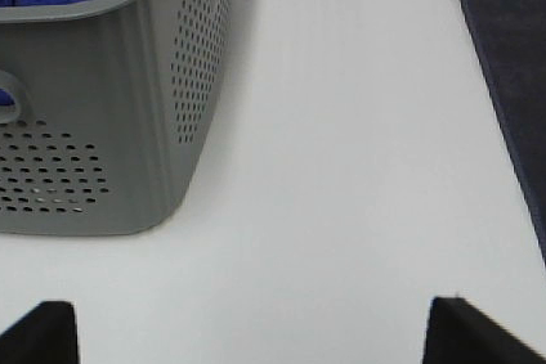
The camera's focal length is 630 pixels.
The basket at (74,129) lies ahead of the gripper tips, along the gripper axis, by 223mm.
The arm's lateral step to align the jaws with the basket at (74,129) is 90mm left.
